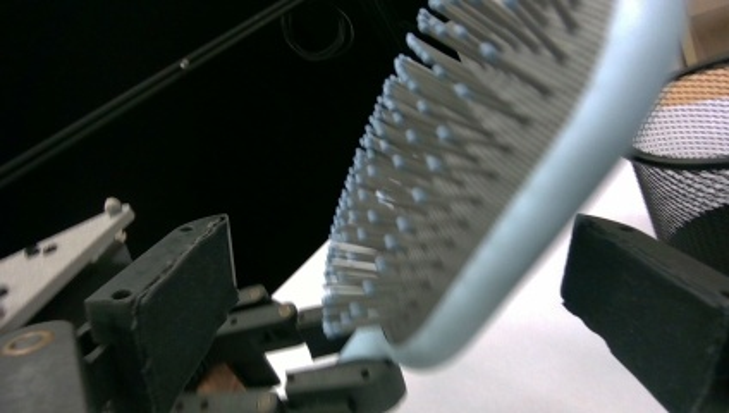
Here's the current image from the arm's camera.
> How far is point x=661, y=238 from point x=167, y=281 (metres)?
They're about 0.223 metres apart.
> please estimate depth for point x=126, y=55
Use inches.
Looks like 41.5 inches.
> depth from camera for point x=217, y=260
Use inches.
It's roughly 3.4 inches from the lens.
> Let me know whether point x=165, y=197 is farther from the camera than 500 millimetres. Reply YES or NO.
YES
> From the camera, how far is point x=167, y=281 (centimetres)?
Somewhere near 6.8 centimetres.
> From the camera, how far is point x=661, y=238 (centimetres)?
Its depth is about 18.9 centimetres.
